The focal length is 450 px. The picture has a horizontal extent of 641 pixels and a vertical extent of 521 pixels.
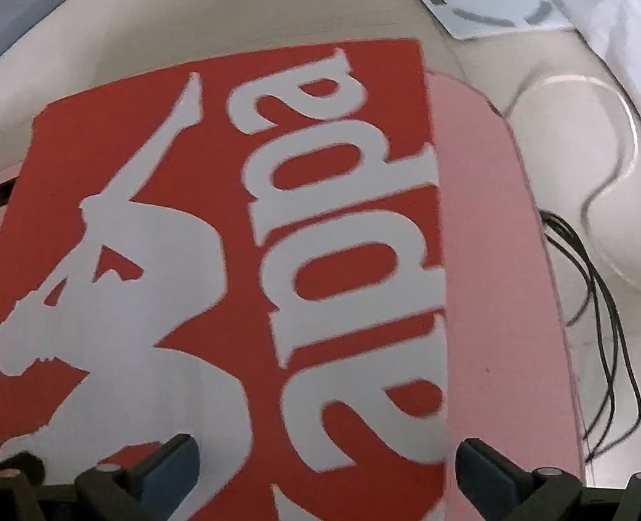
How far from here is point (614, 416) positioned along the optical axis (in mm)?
394

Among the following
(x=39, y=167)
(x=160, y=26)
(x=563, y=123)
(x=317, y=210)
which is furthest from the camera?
(x=160, y=26)

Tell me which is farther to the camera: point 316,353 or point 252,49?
point 252,49

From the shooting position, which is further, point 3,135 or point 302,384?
point 3,135

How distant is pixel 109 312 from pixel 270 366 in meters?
0.074

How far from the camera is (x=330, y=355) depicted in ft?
0.486

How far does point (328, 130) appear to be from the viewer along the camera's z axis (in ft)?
0.583

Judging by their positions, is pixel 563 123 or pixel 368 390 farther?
pixel 563 123

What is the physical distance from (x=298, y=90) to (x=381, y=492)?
171 mm

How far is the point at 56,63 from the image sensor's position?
2.623 feet

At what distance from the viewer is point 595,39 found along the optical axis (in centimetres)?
56.2

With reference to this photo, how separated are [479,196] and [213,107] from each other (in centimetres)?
13.6

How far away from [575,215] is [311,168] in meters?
0.445

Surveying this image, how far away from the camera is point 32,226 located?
204mm

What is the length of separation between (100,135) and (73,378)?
13.4cm

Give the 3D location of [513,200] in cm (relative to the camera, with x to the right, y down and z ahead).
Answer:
(9.6, -3.2, 21.3)

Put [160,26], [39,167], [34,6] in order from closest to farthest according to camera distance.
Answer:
[39,167] < [160,26] < [34,6]

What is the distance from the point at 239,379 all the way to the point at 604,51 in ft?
2.368

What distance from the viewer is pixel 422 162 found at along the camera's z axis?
0.154m

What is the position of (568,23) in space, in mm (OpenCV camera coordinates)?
(407, -420, 615)

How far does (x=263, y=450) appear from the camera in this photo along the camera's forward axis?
12.8cm

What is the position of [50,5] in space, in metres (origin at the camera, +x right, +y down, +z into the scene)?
(-0.696, -0.703, 0.911)

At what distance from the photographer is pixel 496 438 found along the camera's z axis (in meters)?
0.166
